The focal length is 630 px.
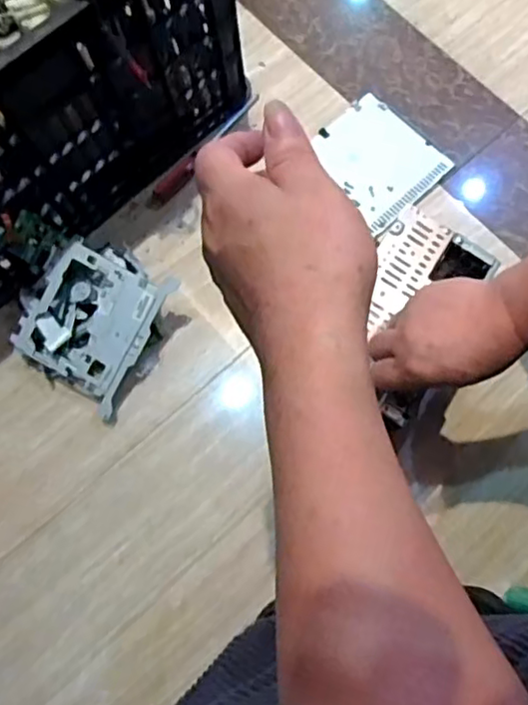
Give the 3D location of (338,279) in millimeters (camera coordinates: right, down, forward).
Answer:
(30, -29, 244)

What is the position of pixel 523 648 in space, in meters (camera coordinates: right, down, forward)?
(0.125, 0.141, 0.296)

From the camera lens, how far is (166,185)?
815mm

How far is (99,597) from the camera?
0.71 metres

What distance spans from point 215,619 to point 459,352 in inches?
16.72

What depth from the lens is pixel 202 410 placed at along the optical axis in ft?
2.45

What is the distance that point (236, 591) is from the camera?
70.0 centimetres

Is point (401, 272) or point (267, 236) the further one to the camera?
point (401, 272)

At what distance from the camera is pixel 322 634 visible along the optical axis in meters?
0.20

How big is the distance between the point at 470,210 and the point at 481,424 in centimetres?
27.7

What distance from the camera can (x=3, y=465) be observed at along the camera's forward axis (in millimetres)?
756

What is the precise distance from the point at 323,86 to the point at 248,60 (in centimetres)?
11.3

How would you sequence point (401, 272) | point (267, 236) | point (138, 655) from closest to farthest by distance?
point (267, 236) < point (401, 272) < point (138, 655)

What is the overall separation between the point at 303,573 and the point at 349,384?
0.07 metres

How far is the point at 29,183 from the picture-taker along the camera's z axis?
0.68 m

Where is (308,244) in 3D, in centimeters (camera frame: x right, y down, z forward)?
(1.9, -4.3, 24.6)

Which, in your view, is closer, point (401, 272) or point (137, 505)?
point (401, 272)

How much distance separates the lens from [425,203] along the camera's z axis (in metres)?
0.79

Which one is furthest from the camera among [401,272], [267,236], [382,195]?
[382,195]

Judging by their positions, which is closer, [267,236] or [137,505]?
[267,236]

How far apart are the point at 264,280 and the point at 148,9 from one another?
500 mm

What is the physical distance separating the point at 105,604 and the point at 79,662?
0.204 ft

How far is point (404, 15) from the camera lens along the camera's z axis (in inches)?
34.20
